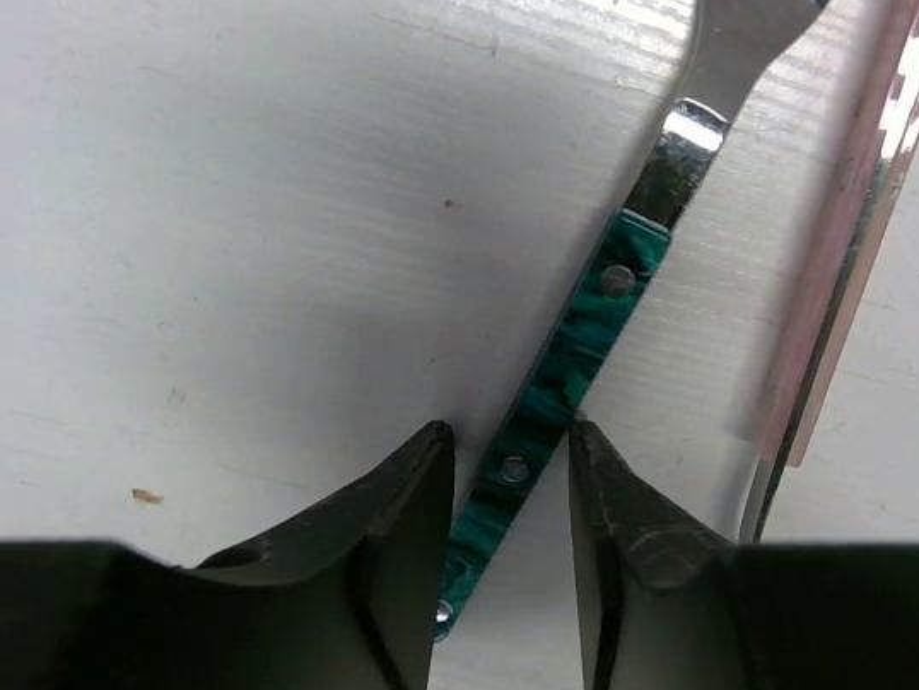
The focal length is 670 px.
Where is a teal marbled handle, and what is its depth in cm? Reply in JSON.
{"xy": [593, 318], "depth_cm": 12.9}
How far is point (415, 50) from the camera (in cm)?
11.9
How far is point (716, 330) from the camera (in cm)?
14.1
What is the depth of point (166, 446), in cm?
15.1
